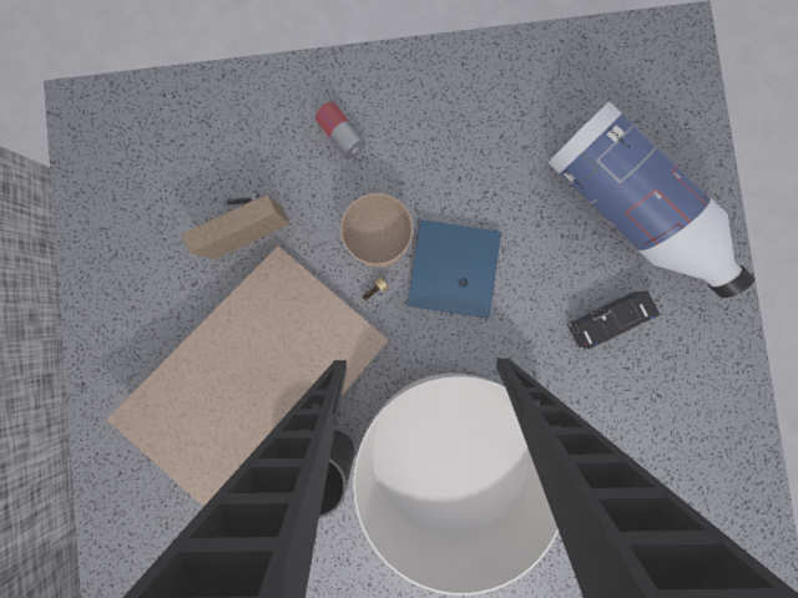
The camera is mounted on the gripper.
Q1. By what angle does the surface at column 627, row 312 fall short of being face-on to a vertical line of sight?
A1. approximately 0°

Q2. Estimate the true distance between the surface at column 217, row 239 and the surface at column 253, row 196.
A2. approximately 6.1 centimeters

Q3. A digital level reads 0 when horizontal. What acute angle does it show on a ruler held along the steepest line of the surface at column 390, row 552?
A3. approximately 87°

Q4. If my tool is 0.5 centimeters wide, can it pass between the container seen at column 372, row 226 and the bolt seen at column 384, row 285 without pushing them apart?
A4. yes

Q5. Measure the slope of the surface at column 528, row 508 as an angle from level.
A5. approximately 79°

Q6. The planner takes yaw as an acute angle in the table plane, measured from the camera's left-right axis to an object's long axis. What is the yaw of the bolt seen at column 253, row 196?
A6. approximately 5°

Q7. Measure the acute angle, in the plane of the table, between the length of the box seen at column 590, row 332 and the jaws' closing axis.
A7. approximately 25°

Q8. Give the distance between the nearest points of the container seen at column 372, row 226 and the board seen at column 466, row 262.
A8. approximately 0.7 centimeters

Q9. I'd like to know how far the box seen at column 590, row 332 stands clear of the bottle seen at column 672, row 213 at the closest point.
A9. approximately 2.4 centimeters

